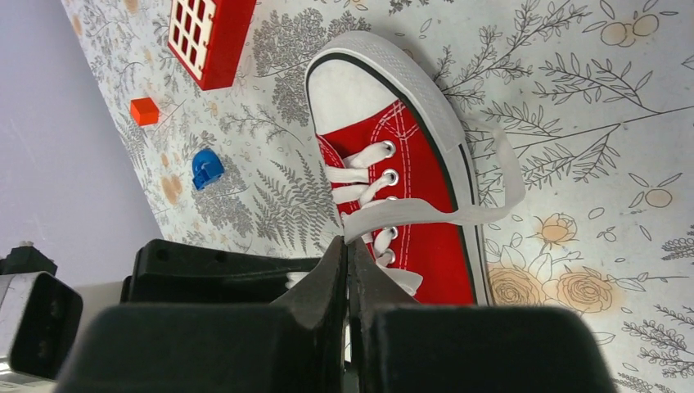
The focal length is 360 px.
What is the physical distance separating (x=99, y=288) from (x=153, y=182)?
1.409ft

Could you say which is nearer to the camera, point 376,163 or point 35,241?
point 376,163

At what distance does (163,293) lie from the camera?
0.661 feet

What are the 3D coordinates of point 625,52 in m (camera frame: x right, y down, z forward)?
(0.119, -0.064, 0.151)

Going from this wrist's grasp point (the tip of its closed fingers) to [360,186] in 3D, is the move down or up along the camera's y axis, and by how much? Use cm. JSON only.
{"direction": "up", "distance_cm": 2.7}

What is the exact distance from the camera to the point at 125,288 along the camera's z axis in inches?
7.75

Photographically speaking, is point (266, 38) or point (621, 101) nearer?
point (621, 101)

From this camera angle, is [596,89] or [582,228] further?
[582,228]

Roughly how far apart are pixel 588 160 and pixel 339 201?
0.444ft

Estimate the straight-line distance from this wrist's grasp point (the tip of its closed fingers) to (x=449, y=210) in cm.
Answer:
7.7

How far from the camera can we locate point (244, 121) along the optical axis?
0.352 meters

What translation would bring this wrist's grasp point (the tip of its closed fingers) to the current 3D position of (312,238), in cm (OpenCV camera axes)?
(-3.7, 1.9, 19.8)

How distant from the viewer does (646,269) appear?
17.5cm

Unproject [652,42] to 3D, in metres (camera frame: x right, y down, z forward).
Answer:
(0.125, -0.066, 0.145)

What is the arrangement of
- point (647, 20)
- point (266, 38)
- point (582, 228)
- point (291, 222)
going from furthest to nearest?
point (291, 222) → point (266, 38) → point (582, 228) → point (647, 20)

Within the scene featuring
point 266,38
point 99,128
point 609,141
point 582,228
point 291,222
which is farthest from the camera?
point 99,128

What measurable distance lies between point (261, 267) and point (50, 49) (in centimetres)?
68.8

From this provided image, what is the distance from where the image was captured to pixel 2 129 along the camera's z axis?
565 mm

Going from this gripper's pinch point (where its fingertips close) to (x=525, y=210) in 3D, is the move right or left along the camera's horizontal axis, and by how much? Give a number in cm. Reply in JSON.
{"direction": "right", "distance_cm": 10.2}

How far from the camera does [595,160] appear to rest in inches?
6.79

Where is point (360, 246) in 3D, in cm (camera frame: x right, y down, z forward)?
(0.4, 1.7, 13.1)

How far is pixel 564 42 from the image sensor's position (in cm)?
16.4

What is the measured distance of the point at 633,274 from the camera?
179 mm

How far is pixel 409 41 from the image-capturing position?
0.212m

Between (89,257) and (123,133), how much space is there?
24.3 cm

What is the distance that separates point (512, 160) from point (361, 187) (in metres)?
0.087

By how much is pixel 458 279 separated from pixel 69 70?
76.1cm
